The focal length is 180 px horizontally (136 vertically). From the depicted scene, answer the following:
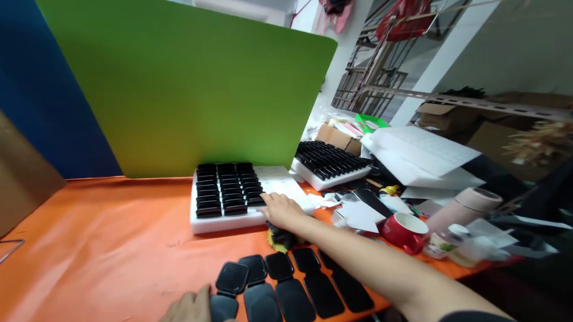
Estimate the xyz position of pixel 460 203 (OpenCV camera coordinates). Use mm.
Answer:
(449, 146, 511)

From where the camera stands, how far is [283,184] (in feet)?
2.05

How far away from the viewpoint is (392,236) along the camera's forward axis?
540mm

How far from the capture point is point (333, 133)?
96.6 centimetres

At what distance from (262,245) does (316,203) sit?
25.5cm

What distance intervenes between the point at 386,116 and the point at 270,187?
3.75 meters

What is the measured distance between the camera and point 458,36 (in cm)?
153.4

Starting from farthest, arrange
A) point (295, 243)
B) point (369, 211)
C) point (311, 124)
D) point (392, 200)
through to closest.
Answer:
1. point (311, 124)
2. point (392, 200)
3. point (369, 211)
4. point (295, 243)

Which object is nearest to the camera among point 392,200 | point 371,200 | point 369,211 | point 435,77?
point 369,211

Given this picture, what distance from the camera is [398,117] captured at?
215.6 cm

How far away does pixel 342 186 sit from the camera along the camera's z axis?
0.78 metres

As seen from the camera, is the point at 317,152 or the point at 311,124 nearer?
the point at 317,152

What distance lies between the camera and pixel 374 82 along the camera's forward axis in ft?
8.50

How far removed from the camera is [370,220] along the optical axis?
528mm

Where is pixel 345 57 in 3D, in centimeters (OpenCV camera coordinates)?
(36.9, -86.7, 113.0)

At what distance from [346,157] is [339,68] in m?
0.86

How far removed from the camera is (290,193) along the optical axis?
0.58 m

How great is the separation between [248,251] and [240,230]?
2.63 inches

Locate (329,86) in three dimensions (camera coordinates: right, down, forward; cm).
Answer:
(28.3, -66.0, 119.0)

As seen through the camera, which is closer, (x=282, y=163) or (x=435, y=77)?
(x=282, y=163)

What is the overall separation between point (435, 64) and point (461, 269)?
2.25 m

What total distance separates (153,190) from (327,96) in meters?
1.17

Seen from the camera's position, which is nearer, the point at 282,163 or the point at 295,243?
the point at 295,243
